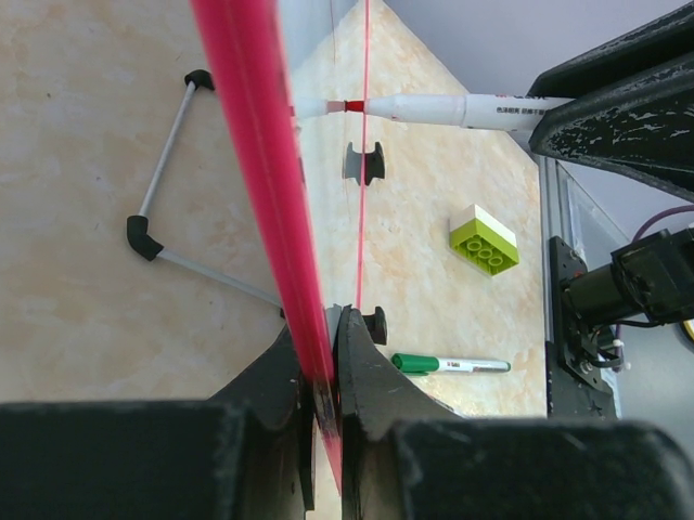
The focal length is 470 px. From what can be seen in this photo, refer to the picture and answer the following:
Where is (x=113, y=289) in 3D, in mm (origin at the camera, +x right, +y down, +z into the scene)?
(-117, 15, 227)

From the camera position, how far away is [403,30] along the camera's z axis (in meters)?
0.605

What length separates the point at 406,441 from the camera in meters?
0.035

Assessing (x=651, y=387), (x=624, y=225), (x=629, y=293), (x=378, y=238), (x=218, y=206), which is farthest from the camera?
(x=624, y=225)

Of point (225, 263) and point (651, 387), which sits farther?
point (651, 387)

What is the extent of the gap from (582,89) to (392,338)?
23.9 cm

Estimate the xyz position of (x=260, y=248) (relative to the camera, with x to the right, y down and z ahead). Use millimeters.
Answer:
(-56, -7, 300)

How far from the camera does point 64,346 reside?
0.664ft

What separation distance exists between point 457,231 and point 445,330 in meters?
0.113

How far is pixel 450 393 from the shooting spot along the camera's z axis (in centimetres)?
36.5

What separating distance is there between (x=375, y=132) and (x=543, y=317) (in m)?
0.273

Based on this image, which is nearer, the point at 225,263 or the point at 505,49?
the point at 225,263

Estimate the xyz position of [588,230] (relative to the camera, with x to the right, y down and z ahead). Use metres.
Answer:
(0.369, -0.046, 0.732)

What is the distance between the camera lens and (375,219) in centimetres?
39.6

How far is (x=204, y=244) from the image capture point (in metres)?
0.274

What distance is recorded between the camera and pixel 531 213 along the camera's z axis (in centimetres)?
62.2

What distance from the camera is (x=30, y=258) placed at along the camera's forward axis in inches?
8.18

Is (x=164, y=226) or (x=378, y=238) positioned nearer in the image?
(x=164, y=226)

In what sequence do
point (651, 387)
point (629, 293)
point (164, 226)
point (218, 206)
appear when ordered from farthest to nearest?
1. point (651, 387)
2. point (629, 293)
3. point (218, 206)
4. point (164, 226)

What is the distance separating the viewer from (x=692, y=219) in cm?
78.4

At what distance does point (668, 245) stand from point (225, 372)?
0.434m

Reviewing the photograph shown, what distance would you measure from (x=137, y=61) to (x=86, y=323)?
0.180 metres

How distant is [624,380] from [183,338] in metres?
0.558
